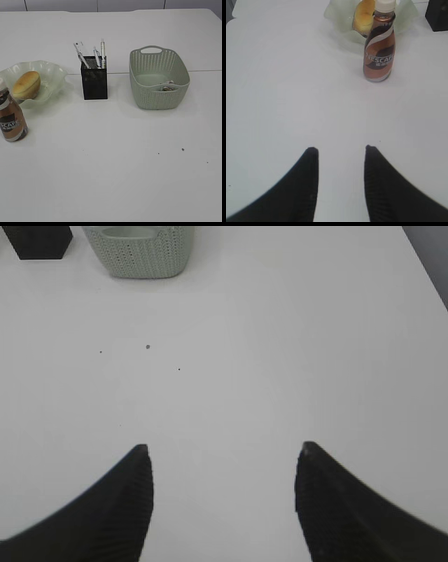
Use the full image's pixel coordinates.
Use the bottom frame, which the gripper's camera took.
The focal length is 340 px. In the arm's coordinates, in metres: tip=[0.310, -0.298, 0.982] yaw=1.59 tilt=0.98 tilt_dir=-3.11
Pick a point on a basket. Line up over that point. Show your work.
Basket: pixel (141, 251)
Going straight down, the gripper lands at: (221, 538)
Offset right in the picture ≈ -0.109 m
Offset up in the picture ≈ 0.369 m
Picture right, in the arm's axes = (cos(yaw), sin(yaw)) = (cos(1.59), sin(1.59)) = (-0.019, 1.000)
Picture up, in the arm's axes = (-sin(yaw), cos(yaw)) = (-1.000, -0.019)
Move = offset right × picture right + offset up × picture up = -0.109 × (-0.019, 1.000) + 0.369 × (-1.000, -0.019) = (-0.367, -0.116) m
New position = tip + move = (0.310, -0.298) + (-0.367, -0.116) = (-0.057, -0.414) m
Length of the move = √((-0.367)² + (-0.116)²) = 0.385 m
Lined up before moving (within 0.02 m)? 0.385 ≥ 0.02, so no
